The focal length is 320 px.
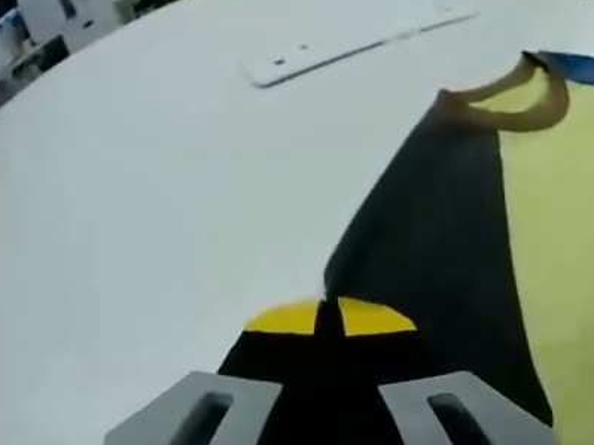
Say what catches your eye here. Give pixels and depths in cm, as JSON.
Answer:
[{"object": "white table", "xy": [136, 218], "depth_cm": 18.6}, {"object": "pale flat strip", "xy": [359, 42], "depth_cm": 26.2}]

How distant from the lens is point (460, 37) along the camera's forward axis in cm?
24.3

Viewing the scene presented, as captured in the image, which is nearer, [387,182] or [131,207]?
[387,182]

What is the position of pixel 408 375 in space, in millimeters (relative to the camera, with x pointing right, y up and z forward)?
(27, -41, 72)

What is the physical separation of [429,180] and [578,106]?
151 mm

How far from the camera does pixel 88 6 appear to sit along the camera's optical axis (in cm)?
127.7

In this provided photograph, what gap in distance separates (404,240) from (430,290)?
2.7 centimetres

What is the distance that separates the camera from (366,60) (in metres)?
0.241

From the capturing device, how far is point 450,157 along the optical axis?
15.6cm

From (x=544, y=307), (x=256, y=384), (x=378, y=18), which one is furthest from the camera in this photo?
(x=378, y=18)

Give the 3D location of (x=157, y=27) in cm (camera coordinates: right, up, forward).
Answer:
(-27.0, 34.1, 46.0)

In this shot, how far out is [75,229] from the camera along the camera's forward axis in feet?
0.628

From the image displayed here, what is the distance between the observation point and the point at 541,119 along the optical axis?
155 millimetres

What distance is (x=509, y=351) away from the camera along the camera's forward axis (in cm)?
9.6

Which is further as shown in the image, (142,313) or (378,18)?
(378,18)

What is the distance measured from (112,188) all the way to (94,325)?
107mm

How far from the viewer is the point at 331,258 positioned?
14.2 centimetres

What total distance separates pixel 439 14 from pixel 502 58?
0.125 metres
